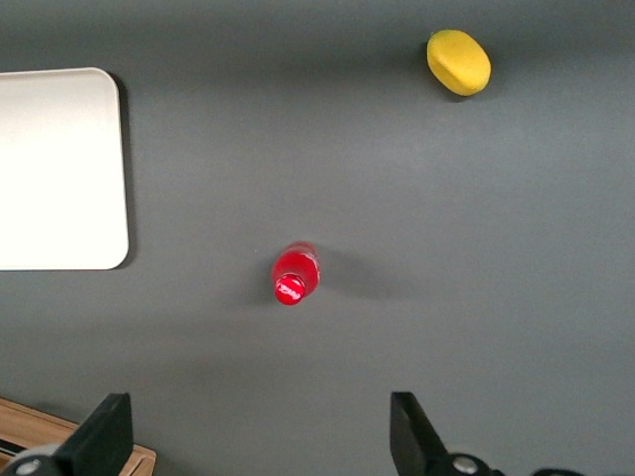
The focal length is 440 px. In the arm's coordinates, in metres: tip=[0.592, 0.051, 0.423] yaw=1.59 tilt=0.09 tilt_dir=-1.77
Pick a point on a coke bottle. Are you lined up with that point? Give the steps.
Coke bottle: at (295, 274)
Where the gripper would land: (299, 275)
Error right in the picture ≈ -0.004 m
Error up in the picture ≈ 0.000 m
Picture right, in the arm's axes = (cos(yaw), sin(yaw)) = (cos(1.59), sin(1.59)) = (-0.019, 1.000)
Picture up, in the arm's axes = (-sin(yaw), cos(yaw)) = (-1.000, -0.019)
Move = error right * picture right + error up * picture up = -0.004 * (-0.019, 1.000) + 0.000 * (-1.000, -0.019) = (0.000, -0.004) m
Target = tip + move = (0.592, 0.051) + (0.000, -0.004) = (0.592, 0.047) m
Distance to move = sqrt(0.000^2 + (-0.004)^2) = 0.004 m
Lined up (within 0.02 m)? 0.004 < 0.02, so yes
